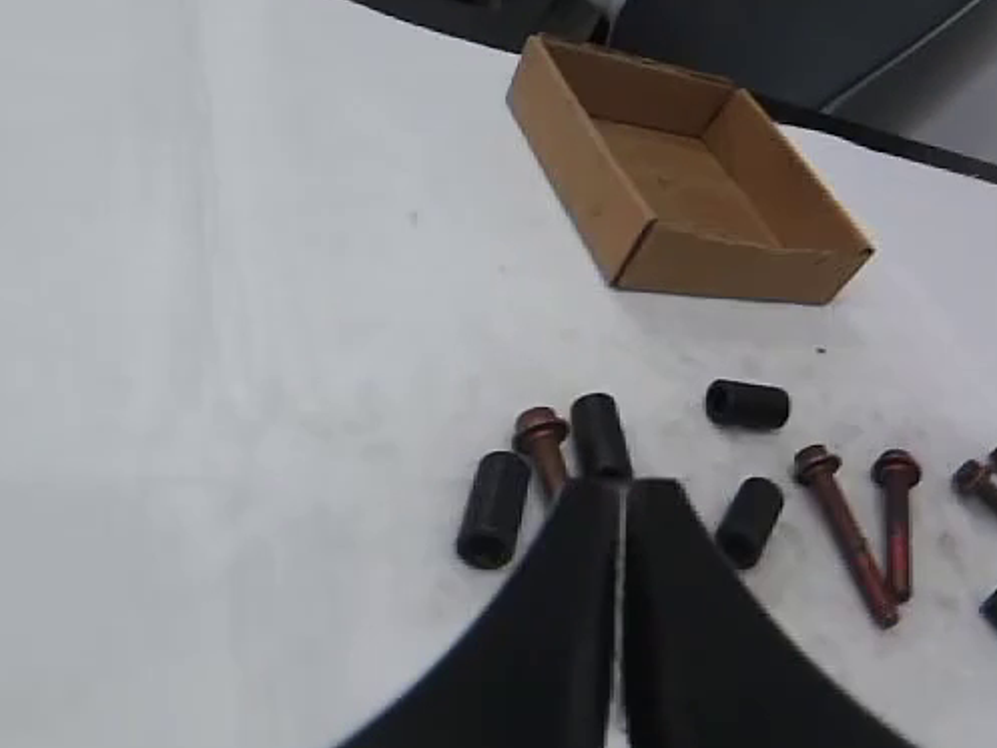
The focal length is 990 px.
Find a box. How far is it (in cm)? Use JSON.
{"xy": [741, 269], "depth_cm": 46.9}
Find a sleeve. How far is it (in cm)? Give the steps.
Pixel: (602, 438)
Opposite edges: (574, 445), (625, 435)
Span in the image = sqrt((625 - 574)**2 + (445 - 435)**2) = 52 px
Real span ~ 1.8 cm
Distance = focal length * real span / span in the image = 990 * 1.8 / 52 = 34.3 cm
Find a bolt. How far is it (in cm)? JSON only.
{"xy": [542, 444], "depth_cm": 33.2}
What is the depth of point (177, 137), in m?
0.38
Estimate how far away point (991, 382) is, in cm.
55.2
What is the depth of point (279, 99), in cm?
42.8
